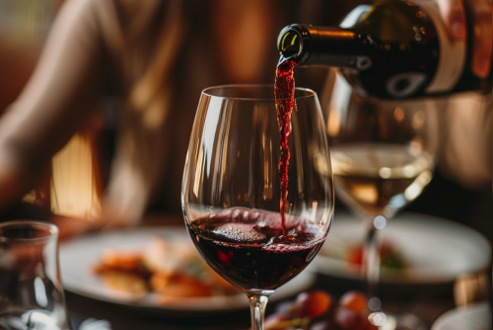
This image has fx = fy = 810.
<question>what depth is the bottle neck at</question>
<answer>20.3 inches</answer>
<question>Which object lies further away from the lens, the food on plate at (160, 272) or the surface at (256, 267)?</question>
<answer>the food on plate at (160, 272)</answer>
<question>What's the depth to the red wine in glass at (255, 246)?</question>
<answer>20.3 inches</answer>
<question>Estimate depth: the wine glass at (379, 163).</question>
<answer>27.8 inches</answer>
